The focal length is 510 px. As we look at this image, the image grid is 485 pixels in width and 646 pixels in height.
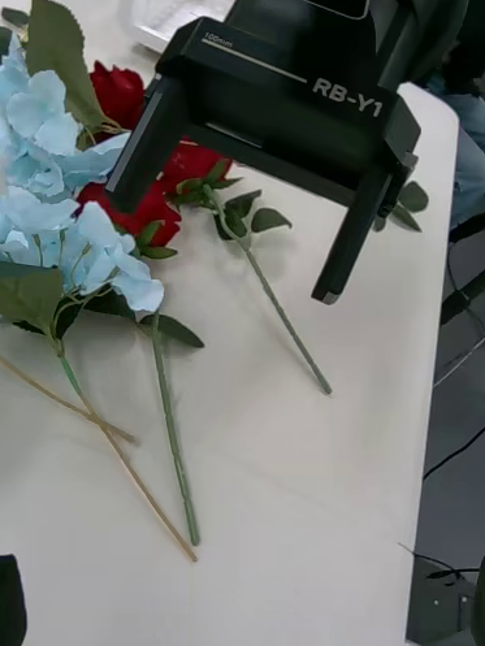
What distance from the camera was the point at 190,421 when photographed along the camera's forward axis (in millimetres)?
410

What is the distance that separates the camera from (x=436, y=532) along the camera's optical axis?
4.417 ft

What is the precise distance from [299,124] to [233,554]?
0.955 feet

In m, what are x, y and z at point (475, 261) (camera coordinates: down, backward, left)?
(-0.259, -2.127, -0.984)

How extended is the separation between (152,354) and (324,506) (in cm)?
18.8

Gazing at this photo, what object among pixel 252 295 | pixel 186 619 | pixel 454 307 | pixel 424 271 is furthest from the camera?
pixel 454 307

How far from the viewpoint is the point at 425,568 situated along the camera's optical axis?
4.167 feet

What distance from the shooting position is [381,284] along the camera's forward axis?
59.3 cm

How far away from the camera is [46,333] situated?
14.76 inches

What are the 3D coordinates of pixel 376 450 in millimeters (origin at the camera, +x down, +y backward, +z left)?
(114, -455, -120)

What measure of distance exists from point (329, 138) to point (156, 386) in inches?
10.40

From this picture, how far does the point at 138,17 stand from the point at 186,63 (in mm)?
570

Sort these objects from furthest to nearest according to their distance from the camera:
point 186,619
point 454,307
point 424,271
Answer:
point 454,307
point 424,271
point 186,619

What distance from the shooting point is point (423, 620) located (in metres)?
1.189

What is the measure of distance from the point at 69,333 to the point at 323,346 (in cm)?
23.8

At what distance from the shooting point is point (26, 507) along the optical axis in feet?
1.101

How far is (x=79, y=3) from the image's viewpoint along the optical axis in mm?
723

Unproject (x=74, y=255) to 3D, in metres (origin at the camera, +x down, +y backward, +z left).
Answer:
(-0.048, -0.360, 0.118)

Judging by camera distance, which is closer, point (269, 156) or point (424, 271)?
point (269, 156)

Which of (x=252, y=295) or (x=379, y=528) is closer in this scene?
(x=379, y=528)

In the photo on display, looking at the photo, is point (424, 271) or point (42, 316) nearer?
point (42, 316)

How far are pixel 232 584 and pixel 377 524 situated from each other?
134mm

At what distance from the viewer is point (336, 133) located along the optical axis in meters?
0.210
